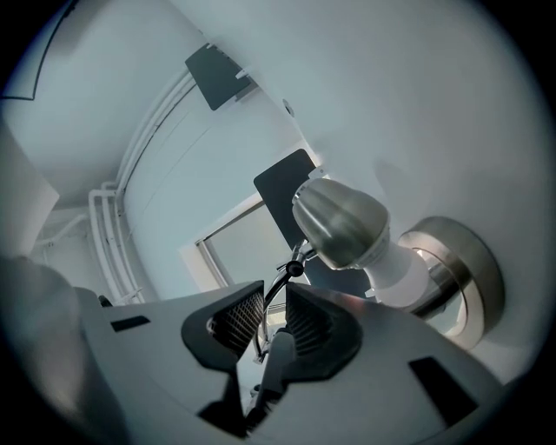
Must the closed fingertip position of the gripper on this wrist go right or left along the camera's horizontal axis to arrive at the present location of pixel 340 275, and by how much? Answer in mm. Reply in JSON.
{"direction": "right", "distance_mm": 267}

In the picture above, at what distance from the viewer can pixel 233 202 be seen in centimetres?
62.9

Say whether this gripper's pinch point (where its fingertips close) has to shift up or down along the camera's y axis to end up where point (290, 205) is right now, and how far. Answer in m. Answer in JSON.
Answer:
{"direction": "up", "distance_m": 0.109}

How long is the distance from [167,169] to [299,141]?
3.079 ft

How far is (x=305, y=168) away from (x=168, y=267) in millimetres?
1255

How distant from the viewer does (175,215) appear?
778mm

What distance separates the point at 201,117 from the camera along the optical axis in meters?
0.644

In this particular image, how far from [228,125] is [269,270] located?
926mm

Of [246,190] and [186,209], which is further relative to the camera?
[186,209]

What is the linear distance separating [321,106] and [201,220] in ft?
2.524

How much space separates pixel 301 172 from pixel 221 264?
35.94 inches

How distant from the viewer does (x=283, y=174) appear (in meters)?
0.476

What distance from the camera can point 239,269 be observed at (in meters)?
0.936

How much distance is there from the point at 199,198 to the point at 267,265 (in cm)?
60.6

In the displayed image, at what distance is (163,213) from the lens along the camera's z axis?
82.3 centimetres

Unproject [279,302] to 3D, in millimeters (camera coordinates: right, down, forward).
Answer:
(18, 600, 878)

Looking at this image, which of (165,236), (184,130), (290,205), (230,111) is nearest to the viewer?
(290,205)

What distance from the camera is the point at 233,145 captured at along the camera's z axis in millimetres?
602

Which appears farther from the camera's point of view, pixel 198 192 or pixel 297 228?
pixel 198 192

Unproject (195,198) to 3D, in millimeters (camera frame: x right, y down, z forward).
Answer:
(-488, -131, 706)

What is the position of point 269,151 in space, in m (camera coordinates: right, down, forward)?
(-0.032, -0.311, 0.553)

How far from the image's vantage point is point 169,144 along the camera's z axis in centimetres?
74.0

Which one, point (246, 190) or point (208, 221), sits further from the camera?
point (208, 221)

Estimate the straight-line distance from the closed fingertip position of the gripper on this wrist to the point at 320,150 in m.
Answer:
0.385

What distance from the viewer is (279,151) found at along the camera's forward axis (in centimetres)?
54.0

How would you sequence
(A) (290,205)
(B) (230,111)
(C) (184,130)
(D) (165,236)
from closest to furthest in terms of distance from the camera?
(A) (290,205), (B) (230,111), (C) (184,130), (D) (165,236)

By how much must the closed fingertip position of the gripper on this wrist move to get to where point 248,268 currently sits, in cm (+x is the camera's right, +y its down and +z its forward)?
(-20.3, 30.0, 80.7)
